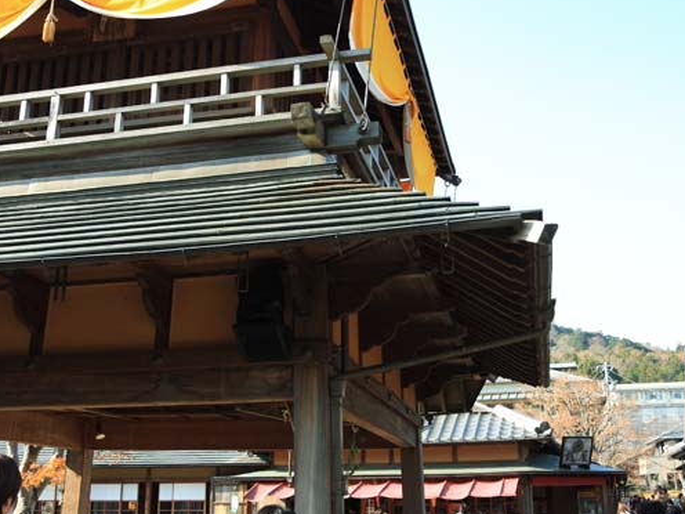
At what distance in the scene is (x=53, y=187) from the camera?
25.0 ft

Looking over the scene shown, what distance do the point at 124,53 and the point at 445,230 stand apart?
5395 millimetres

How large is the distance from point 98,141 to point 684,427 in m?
52.8

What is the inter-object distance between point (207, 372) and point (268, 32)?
395cm

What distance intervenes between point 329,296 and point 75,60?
4.94 metres

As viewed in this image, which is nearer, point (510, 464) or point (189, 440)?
point (189, 440)

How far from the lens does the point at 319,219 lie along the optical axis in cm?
539

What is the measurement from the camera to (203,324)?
6.35 meters

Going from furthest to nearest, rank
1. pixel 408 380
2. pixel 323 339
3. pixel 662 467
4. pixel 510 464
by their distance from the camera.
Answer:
1. pixel 662 467
2. pixel 510 464
3. pixel 408 380
4. pixel 323 339

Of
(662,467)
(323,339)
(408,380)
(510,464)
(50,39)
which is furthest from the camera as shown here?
(662,467)

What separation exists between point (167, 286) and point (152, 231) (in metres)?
0.77

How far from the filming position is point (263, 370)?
6012 millimetres

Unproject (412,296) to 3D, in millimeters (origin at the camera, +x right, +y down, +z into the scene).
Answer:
(649, 366, 6970)

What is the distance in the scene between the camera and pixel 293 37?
9027mm

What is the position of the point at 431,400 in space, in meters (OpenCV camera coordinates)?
(1.45, 2.31, 12.14)

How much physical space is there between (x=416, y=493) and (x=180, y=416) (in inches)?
143

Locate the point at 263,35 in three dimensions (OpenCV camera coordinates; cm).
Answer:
(-85, -238, 824)

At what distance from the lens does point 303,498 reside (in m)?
5.50

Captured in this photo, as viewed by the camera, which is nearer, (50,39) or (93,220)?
(93,220)

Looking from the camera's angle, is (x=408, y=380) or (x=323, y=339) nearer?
(x=323, y=339)

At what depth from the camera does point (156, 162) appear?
747 cm

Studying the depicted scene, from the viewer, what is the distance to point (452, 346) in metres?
8.83

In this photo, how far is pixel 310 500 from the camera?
5.49 m
